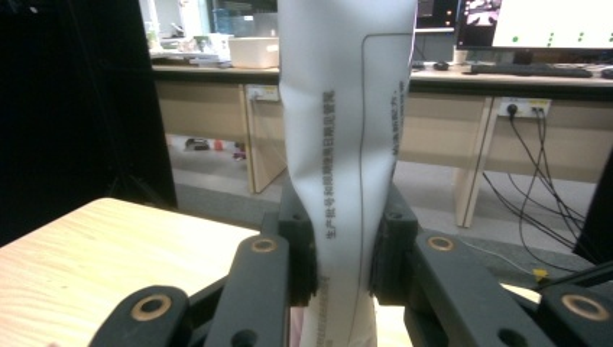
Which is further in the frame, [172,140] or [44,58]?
[172,140]

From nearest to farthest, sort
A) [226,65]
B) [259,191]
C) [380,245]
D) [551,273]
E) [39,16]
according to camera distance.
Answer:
1. [380,245]
2. [39,16]
3. [551,273]
4. [226,65]
5. [259,191]

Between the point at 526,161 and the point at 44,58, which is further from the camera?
the point at 526,161

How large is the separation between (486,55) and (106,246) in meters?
1.742

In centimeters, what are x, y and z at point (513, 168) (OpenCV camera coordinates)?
(90.7, -2.4, 136.3)

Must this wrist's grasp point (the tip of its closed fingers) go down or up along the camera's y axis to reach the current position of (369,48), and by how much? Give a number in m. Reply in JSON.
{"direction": "up", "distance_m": 0.032}

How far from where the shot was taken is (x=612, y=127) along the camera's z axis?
117.2 cm

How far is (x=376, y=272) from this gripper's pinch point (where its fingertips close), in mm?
37

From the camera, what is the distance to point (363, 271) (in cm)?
8.2

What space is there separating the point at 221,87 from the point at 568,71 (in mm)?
1543

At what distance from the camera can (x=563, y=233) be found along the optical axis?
4.928 feet

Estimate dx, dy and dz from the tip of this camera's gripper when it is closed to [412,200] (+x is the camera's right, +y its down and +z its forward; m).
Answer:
(0.613, 0.147, 1.724)

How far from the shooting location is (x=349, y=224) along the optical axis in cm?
7.7

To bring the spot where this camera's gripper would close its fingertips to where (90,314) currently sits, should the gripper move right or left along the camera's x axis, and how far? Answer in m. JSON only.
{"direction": "left", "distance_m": 0.276}

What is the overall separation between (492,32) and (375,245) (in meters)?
1.739

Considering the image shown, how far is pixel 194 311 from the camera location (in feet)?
0.210

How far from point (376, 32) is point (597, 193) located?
1.331 m

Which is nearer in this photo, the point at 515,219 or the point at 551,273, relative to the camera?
the point at 551,273

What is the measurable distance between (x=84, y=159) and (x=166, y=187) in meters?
0.357

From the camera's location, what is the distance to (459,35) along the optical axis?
151.2cm

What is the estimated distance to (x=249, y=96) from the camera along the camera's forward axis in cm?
165.5

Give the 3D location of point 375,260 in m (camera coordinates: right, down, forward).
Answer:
(0.018, 0.023, 0.082)

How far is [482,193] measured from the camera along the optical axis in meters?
1.861

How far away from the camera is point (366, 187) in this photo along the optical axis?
75mm

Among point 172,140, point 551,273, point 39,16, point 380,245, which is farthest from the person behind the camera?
point 172,140

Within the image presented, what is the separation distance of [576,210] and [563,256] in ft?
1.342

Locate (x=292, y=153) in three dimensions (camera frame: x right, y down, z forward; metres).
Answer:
(-0.003, -0.005, 0.074)
